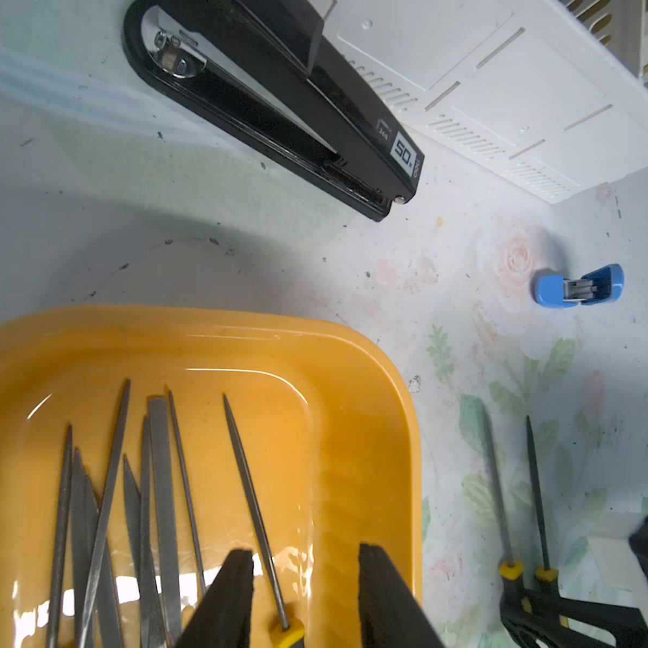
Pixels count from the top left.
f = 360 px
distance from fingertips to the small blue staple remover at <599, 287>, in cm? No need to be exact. 31
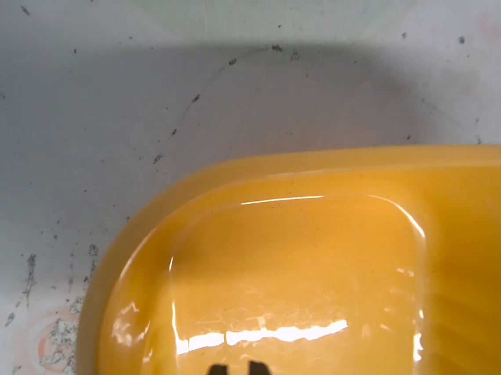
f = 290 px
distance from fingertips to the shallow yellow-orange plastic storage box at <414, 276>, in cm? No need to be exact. 11
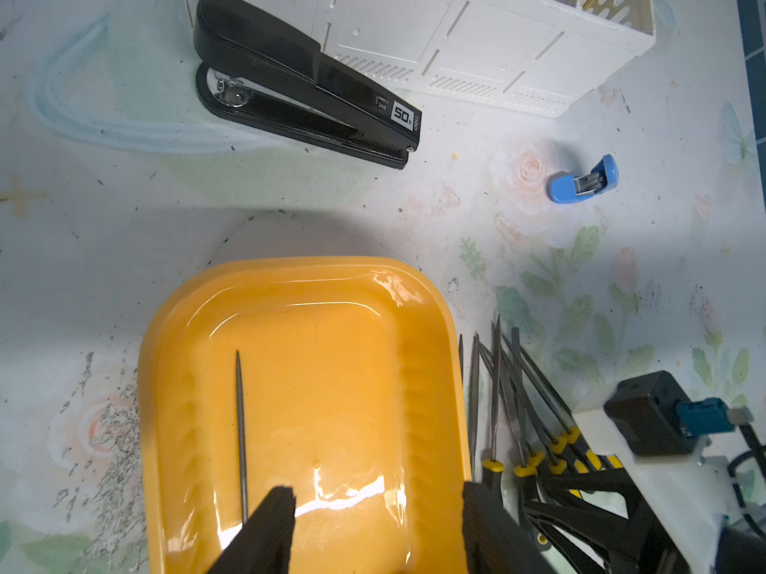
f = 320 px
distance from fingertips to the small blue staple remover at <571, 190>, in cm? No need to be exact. 33
